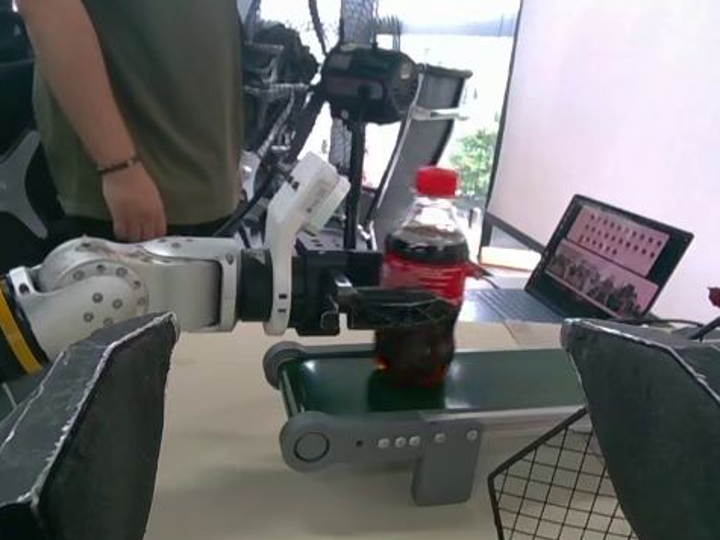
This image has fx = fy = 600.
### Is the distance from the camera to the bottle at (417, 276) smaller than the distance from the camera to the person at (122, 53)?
Yes.

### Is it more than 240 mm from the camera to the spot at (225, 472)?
Yes.

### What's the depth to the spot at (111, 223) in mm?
930

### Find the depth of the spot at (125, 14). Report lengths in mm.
853

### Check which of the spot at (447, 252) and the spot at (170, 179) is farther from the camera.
spot at (170, 179)

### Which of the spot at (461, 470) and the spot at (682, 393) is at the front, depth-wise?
spot at (682, 393)

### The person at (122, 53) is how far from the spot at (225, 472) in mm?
695

